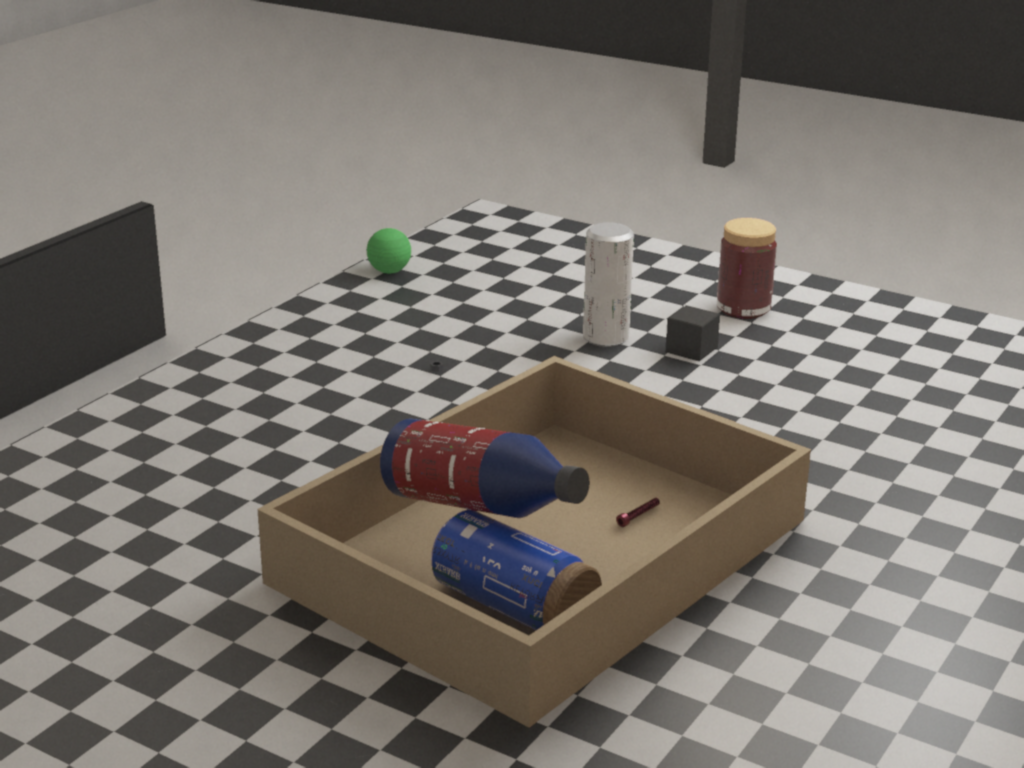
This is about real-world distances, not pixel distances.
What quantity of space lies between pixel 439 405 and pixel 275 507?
0.37 meters

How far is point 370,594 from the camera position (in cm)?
129.4

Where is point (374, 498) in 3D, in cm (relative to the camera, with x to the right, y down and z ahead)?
(-12.5, 10.4, 146.1)

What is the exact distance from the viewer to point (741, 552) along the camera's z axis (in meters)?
1.41

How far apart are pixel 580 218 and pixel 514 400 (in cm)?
241.5

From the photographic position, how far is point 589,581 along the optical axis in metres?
1.30

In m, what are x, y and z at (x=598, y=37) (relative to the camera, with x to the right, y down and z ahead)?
(0.286, -1.147, 5.315)

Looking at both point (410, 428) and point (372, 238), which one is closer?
point (410, 428)

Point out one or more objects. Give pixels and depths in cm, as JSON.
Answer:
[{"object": "bottle", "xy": [476, 469], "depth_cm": 132.5}, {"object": "cube", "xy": [692, 333], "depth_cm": 178.7}]

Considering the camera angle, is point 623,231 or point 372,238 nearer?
point 623,231

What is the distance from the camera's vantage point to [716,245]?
3.80m

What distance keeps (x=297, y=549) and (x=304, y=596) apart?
4.5 cm

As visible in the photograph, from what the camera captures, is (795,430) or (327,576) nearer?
(327,576)

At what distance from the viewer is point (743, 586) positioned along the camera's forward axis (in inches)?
54.86

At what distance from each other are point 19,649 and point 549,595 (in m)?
0.43

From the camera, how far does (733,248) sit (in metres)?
1.87

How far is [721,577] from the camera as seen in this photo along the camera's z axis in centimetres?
139.6

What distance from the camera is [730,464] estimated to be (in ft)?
4.97
